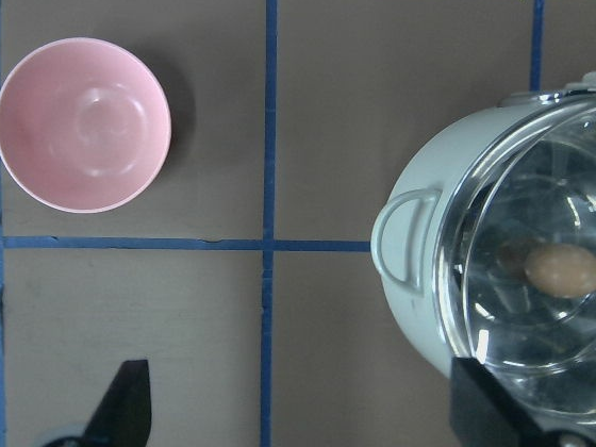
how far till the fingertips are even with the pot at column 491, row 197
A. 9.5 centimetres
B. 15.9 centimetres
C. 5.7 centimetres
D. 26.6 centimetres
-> B.
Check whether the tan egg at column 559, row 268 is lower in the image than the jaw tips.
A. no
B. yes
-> A.
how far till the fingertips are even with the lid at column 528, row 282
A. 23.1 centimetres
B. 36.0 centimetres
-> A.
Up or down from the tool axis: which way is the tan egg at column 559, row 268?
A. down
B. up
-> A.
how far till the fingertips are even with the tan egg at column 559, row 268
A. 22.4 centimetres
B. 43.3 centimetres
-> A.
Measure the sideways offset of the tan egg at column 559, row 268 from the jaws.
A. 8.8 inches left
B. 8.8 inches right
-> B.
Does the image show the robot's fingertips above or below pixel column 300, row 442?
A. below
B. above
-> B.
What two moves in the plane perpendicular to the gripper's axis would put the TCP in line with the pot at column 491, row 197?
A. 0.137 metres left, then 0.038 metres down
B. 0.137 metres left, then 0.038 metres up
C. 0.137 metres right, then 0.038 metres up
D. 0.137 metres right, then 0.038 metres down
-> C.
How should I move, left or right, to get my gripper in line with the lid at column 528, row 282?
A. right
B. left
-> A.
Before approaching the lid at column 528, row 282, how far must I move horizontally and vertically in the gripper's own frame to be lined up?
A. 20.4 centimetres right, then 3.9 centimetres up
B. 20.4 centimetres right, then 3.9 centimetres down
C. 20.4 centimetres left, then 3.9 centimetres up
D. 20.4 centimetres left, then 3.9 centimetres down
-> B.
